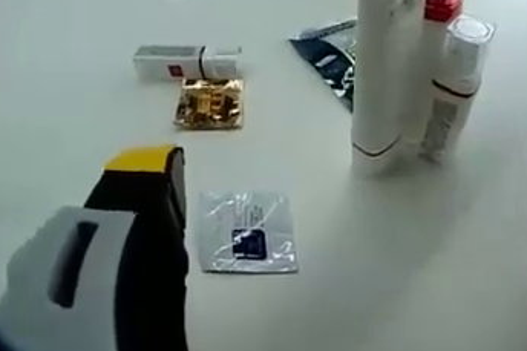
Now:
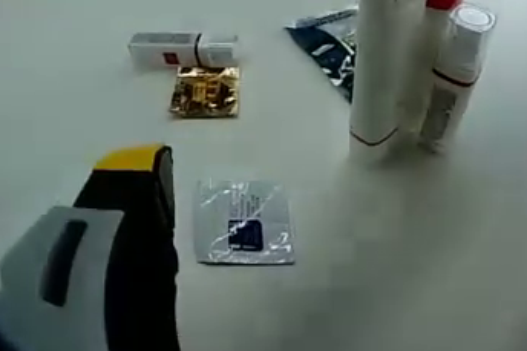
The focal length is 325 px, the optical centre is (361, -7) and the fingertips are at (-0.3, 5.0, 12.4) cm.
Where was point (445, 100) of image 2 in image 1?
[445, 111]
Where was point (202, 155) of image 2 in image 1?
[207, 166]
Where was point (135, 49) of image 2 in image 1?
[140, 62]
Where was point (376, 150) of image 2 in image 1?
[377, 161]
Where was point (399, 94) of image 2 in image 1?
[399, 105]
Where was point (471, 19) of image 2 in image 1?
[469, 31]
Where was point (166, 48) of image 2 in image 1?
[170, 60]
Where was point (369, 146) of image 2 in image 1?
[371, 157]
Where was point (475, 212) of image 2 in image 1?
[475, 221]
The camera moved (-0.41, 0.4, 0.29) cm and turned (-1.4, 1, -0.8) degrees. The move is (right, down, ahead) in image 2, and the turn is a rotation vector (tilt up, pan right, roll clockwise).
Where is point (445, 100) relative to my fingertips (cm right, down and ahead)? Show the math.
Match in image 1: (445, 111)
Lens distortion: small
With the camera's turn undone = (445, 111) rotated by (1.4, -1, 0.8) degrees = (437, 103)
Shift in x = 437 - 445 = -8 px, too small to triangulate
Depth by eye ~ 20.1 cm
Right of the camera ~ 5.5 cm
Down from the camera ~ 7.0 cm
Offset = (right, down, depth) - fingertips = (5.5, 7.0, 20.1) - (-0.3, 5.0, 12.4) = (5.8, 2.0, 7.7) cm
Between the fingers? no
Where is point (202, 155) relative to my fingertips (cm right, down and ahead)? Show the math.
Match in image 1: (207, 166)
Lens distortion: too large to triangulate
Depth by eye ~ 20.4 cm
Right of the camera ~ -12.1 cm
Down from the camera ~ 12.4 cm
Offset = (right, down, depth) - fingertips = (-12.1, 12.4, 20.4) - (-0.3, 5.0, 12.4) = (-11.8, 7.4, 8.0) cm
Between the fingers? no
